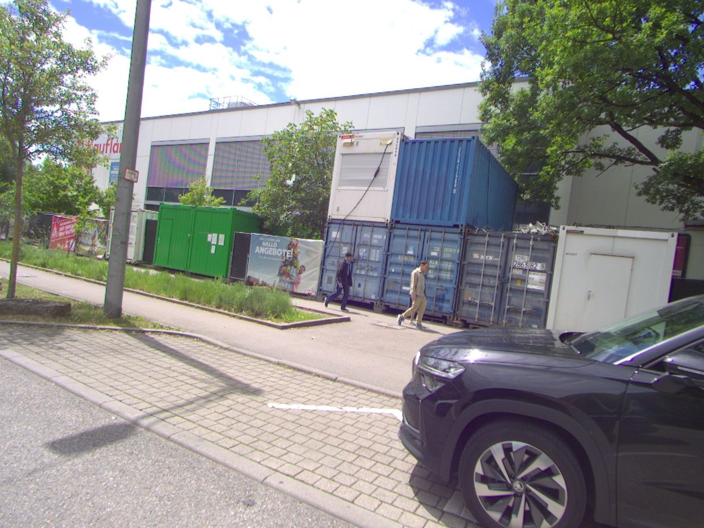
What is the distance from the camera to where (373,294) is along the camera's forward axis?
14.0m

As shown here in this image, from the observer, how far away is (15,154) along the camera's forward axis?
26.9 feet

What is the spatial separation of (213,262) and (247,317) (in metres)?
9.57

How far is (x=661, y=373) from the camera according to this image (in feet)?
7.70

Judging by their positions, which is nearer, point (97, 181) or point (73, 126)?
point (73, 126)

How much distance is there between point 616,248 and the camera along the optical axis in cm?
1061

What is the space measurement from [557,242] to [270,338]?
7.82 meters

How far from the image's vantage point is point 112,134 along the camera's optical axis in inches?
355

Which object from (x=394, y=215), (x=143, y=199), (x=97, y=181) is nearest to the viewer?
(x=394, y=215)

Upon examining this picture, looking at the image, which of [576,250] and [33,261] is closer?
[576,250]

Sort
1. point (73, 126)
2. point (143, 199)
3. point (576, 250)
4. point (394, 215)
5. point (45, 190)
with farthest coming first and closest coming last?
point (143, 199) → point (45, 190) → point (394, 215) → point (576, 250) → point (73, 126)

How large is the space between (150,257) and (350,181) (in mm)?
11710

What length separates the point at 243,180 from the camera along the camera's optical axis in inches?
1197

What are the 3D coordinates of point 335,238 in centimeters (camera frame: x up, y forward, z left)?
(85, 1496, 59)

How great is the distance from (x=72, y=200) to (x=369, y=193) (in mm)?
30692

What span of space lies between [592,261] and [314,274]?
851 centimetres

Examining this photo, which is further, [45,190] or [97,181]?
[97,181]

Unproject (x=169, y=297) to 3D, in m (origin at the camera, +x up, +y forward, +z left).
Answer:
(-0.82, 10.85, 4.59)

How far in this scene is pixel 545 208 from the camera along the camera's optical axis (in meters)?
20.3

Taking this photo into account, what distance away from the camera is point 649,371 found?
7.92 ft

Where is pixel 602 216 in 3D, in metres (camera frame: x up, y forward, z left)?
(2.23, 21.52, -12.27)

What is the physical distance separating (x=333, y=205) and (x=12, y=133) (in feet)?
29.8

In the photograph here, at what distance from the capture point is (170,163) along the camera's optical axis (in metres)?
34.9
